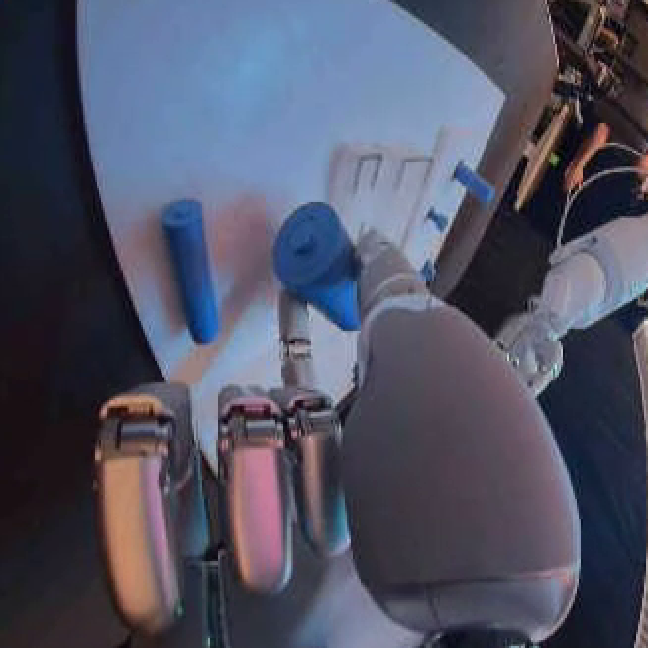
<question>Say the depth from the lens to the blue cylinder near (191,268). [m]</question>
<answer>0.085 metres</answer>
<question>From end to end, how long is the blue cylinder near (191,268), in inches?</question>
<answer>2.0 inches</answer>
